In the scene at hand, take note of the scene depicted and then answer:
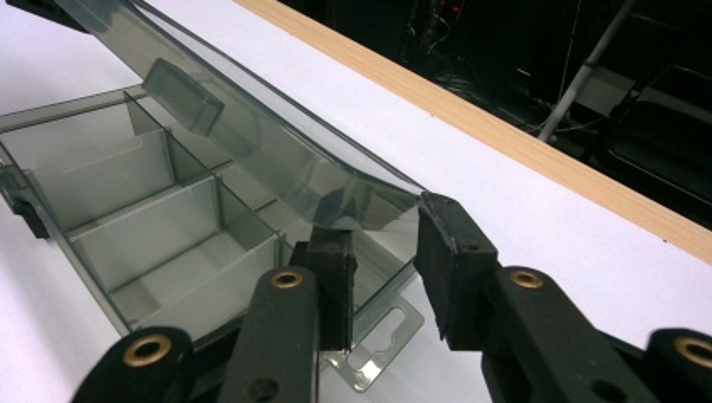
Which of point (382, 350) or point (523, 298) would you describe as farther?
point (382, 350)

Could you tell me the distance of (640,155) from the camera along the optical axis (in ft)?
2.719

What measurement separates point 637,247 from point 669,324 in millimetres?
57

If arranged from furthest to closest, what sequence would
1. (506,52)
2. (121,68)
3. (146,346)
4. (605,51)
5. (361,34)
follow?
(506,52), (361,34), (605,51), (121,68), (146,346)

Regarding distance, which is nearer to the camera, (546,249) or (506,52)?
(546,249)

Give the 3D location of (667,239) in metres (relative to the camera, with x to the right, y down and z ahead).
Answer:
(0.261, 0.031, 0.301)

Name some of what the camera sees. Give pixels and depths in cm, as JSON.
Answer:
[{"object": "lid", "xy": [277, 158], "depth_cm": 9.5}]

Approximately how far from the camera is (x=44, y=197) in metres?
0.170

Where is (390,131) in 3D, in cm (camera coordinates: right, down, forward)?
(3.0, -5.9, 30.6)

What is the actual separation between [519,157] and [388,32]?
1.289 metres

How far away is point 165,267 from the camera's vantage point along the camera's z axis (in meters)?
0.183

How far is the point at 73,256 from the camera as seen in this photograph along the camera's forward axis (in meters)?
0.136

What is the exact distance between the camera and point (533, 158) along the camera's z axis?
354 millimetres

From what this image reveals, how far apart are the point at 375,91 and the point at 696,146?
930mm

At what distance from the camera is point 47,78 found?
0.280m

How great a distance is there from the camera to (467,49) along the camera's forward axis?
1.775m

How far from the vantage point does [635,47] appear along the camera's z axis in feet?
3.873

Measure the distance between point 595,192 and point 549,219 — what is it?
0.113 m
